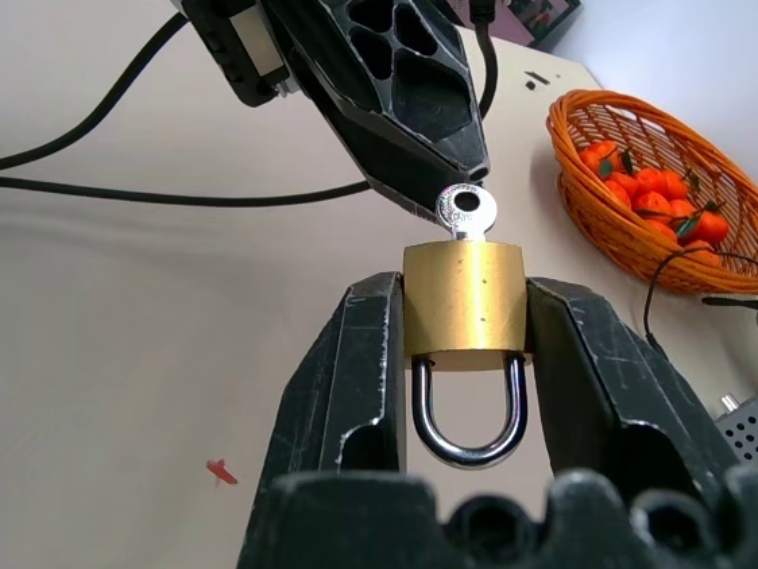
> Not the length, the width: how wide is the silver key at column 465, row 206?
I'd say 1.2 centimetres.
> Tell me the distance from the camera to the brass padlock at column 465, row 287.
Around 9.8 centimetres.
